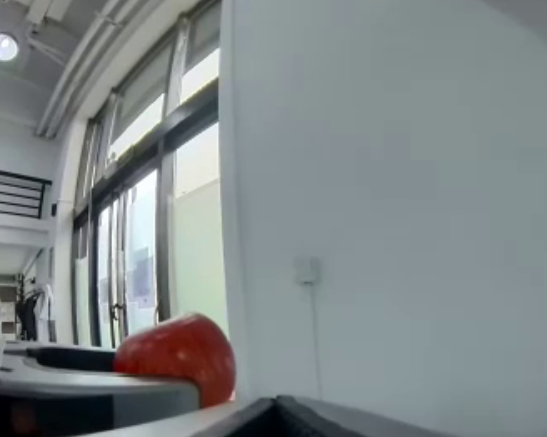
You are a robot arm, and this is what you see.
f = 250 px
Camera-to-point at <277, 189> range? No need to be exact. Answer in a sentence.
I'd estimate 968mm.

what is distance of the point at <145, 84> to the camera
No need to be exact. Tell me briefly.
2792mm from the camera.

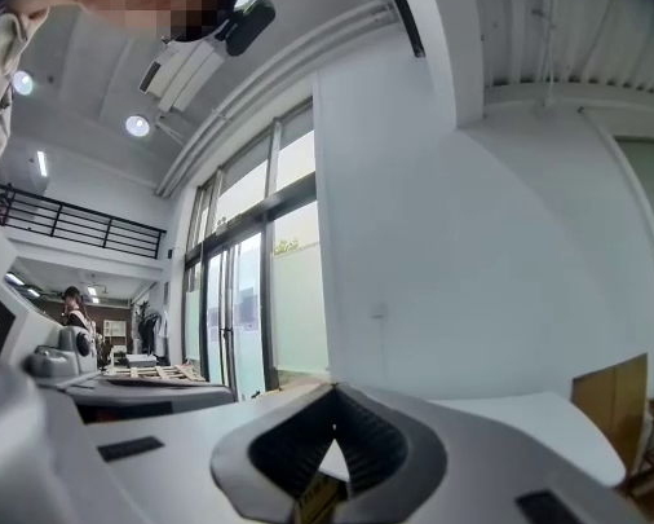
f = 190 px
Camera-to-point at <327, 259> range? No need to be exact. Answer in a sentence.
I'd estimate 1364mm.

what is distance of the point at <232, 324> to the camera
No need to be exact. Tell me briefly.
2290mm from the camera.

